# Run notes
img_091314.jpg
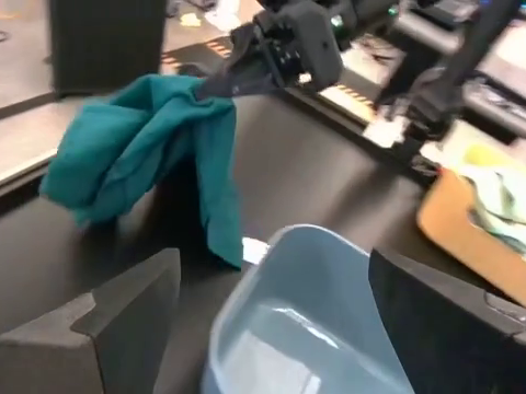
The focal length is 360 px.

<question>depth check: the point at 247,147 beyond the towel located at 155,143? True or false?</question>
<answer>True.</answer>
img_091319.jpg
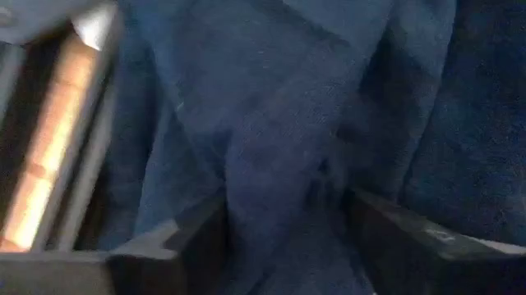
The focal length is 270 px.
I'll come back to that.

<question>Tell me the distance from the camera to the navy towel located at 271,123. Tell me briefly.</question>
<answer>That's 8.7 cm.</answer>
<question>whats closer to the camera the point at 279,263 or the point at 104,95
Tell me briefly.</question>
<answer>Should be the point at 279,263.</answer>
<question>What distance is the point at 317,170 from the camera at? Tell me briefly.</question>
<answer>9.1 cm, roughly.</answer>
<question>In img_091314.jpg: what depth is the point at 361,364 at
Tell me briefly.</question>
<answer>About 39.1 cm from the camera.</answer>
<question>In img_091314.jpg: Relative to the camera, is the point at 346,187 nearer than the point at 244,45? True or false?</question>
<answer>False.</answer>
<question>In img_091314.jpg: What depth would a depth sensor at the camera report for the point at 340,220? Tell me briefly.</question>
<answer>Looks like 55.3 cm.</answer>
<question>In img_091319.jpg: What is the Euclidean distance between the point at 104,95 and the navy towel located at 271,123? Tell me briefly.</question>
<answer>Roughly 9.8 cm.</answer>
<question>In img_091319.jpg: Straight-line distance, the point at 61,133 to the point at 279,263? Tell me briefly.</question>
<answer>I get 12.9 cm.</answer>
